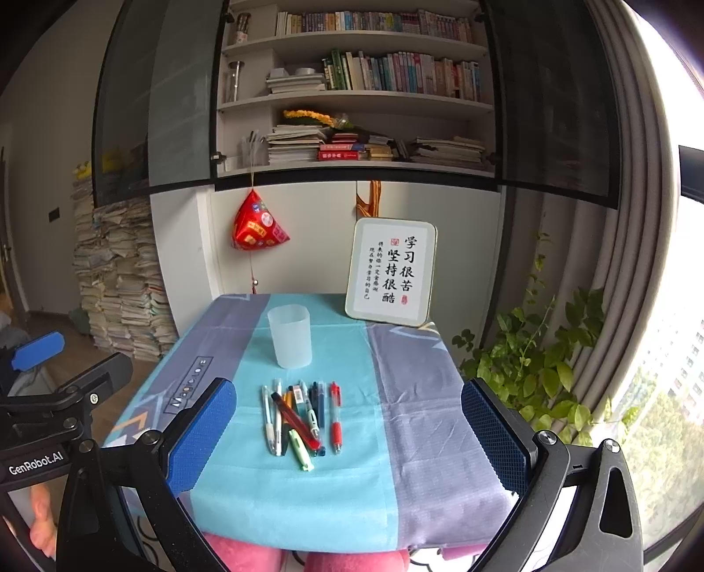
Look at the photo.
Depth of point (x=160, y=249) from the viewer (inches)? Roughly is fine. Approximately 34 in.
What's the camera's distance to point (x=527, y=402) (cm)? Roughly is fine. Looks like 58 cm.
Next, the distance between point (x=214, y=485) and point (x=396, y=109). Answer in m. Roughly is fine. The distance is about 1.24 m.
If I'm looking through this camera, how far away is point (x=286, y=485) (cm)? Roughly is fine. The camera is 27 cm from point (x=286, y=485).
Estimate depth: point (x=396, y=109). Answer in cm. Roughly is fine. Depth: 89 cm.
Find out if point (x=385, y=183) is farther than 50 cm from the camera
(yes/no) yes
